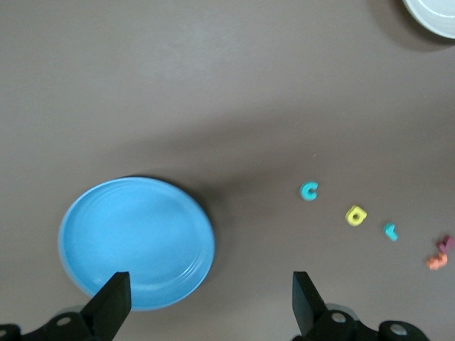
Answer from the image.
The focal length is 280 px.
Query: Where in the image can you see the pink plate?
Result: No pink plate in view, so I can't say.
